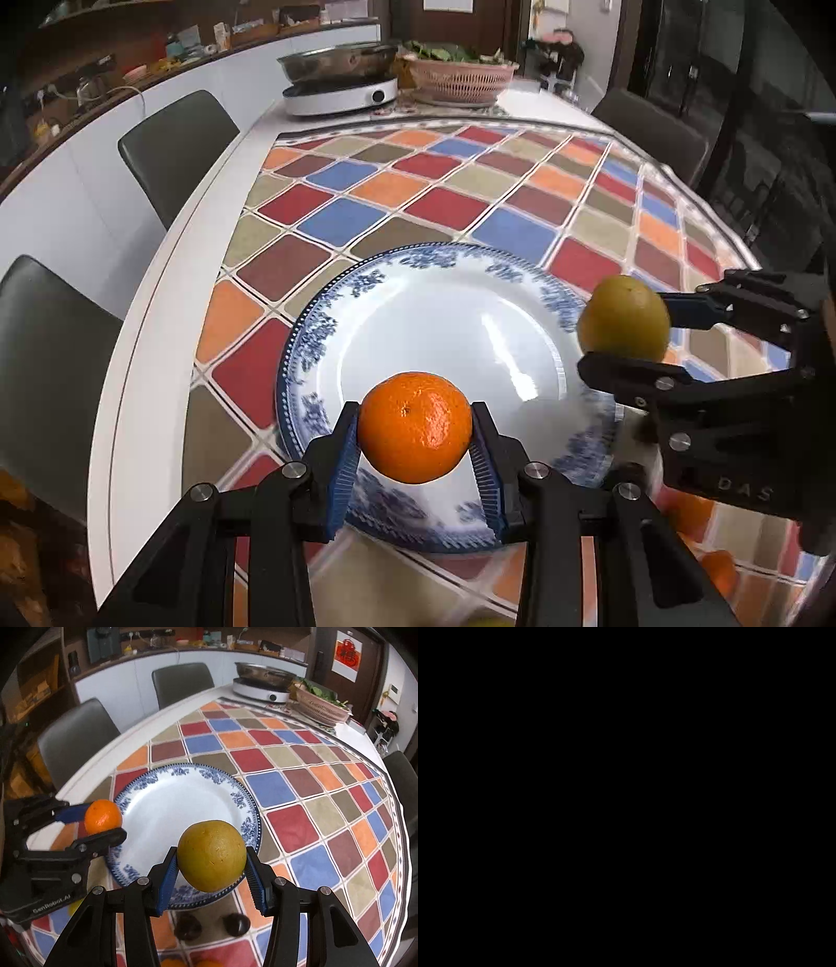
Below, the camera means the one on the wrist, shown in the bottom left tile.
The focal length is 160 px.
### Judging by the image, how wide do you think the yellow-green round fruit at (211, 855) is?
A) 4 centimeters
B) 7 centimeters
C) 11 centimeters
A

